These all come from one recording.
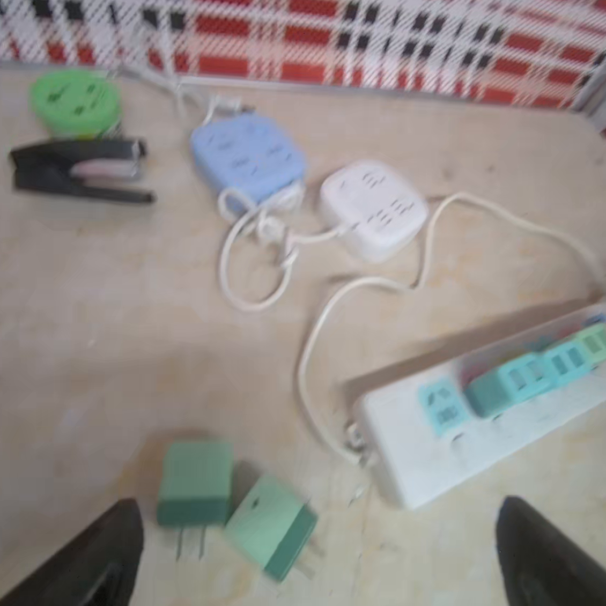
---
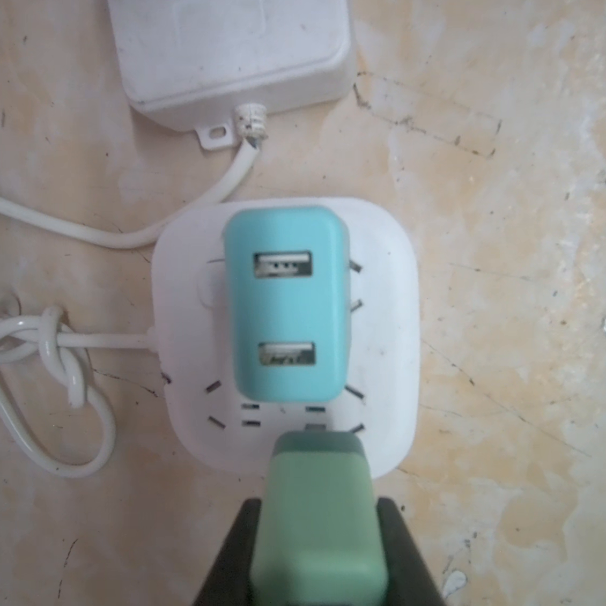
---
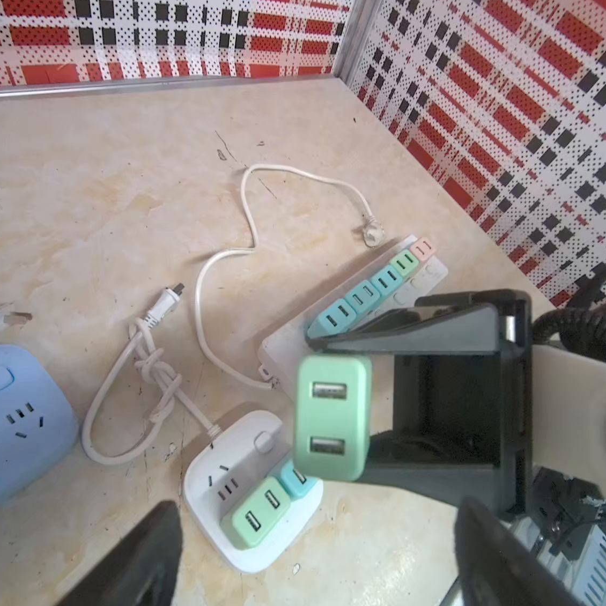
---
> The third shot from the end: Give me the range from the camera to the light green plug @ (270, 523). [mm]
218
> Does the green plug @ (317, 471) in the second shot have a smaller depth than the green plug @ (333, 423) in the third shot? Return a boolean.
True
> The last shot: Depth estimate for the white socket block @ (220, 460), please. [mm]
298
